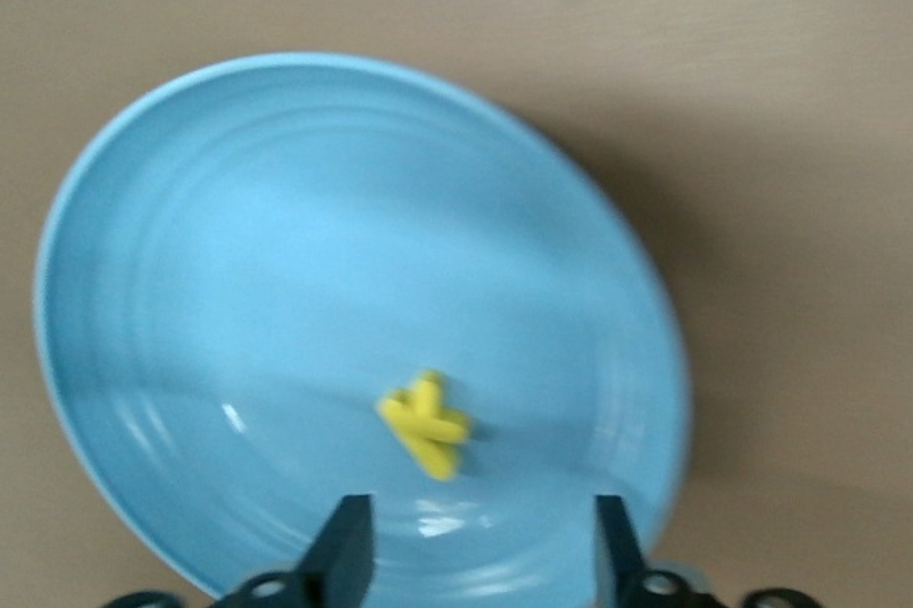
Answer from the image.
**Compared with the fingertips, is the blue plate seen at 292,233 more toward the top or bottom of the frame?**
Top.

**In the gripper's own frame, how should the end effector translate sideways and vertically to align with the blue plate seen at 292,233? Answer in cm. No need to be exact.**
Left 6 cm, then up 8 cm.

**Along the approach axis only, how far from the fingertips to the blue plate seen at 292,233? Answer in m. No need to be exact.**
Around 0.03 m.

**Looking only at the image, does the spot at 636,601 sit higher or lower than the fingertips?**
Lower.

